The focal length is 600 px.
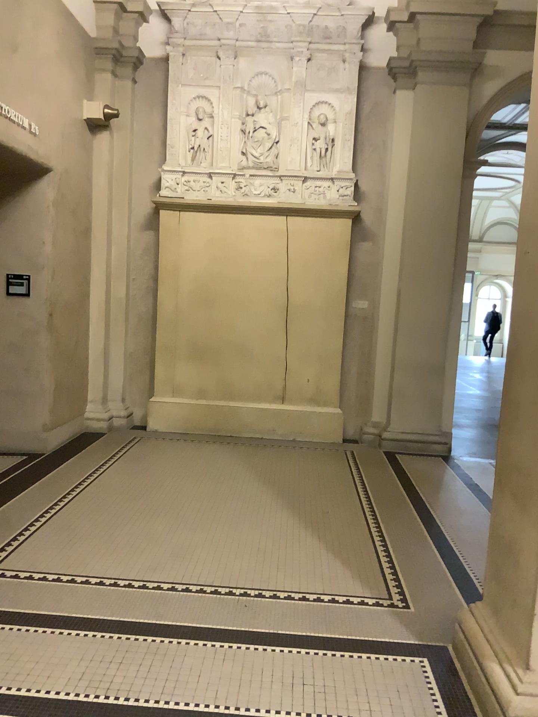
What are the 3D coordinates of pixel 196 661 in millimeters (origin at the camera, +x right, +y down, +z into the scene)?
(-314, 1356, 2609)

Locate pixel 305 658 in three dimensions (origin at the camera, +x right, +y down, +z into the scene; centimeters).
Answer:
(17, 138, 268)

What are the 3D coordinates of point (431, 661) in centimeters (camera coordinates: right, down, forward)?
(74, 140, 270)

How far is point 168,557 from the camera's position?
3605mm

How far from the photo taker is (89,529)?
393cm

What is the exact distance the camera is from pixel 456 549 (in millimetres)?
4008

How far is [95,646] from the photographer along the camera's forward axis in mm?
2686

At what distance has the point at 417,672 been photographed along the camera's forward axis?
262 cm

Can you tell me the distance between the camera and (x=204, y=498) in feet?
15.2

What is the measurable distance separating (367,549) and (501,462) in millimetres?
1556

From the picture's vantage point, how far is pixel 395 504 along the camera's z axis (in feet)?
15.4

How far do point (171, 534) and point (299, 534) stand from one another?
86 cm

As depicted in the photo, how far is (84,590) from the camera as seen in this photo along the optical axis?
3156mm

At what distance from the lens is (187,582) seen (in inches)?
130

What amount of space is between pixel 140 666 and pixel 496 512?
1675mm
